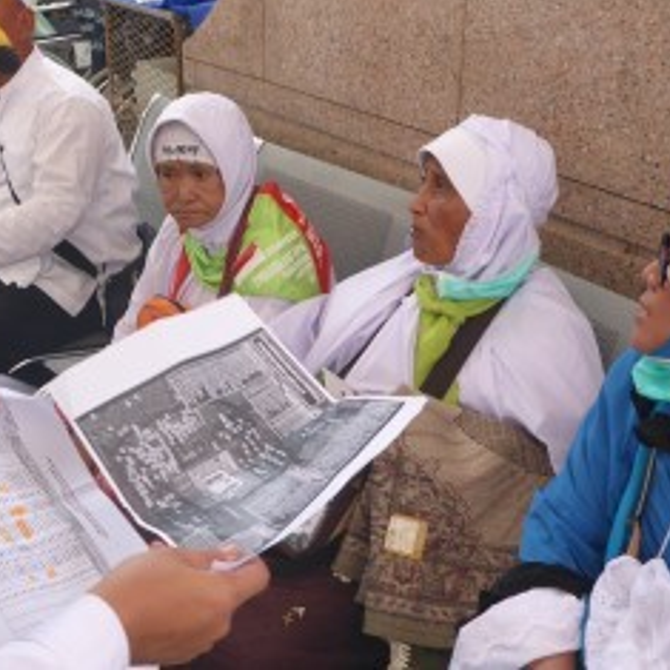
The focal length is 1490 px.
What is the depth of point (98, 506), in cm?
211.3
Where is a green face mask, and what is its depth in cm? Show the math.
Pixel: (486, 286)
Edges: (437, 292), (537, 263)
Span in the image = √((537 - 437)² + (292 - 263)²) = 104 px
Real span ≈ 19.4 cm
Distance = focal length · real span / span in the image = 1490 · 19.4 / 104 = 277.9 cm
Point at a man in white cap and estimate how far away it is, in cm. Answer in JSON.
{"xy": [21, 212], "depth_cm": 351.0}
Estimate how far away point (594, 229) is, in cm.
307.8
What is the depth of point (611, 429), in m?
2.326
